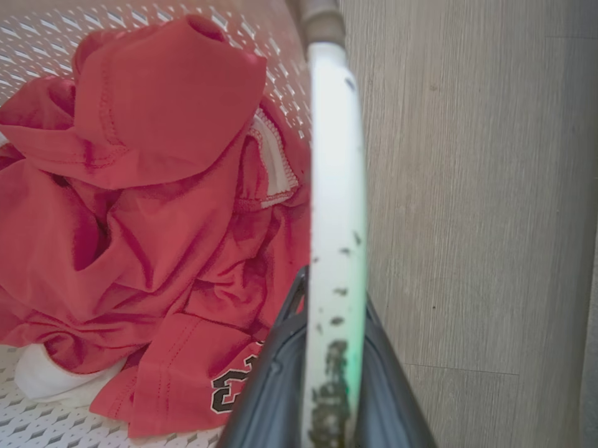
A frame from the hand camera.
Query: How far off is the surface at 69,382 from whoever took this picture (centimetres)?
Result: The camera is 22.3 cm from the surface at 69,382.
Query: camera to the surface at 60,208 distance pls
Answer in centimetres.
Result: 19.0 cm from the camera.
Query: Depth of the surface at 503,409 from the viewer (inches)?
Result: Estimated at 10.0 in.
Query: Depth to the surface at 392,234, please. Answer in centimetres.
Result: It's 27.7 cm away.
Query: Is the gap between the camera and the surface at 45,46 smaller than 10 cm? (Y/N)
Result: N
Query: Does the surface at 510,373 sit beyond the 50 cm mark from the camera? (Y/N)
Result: N
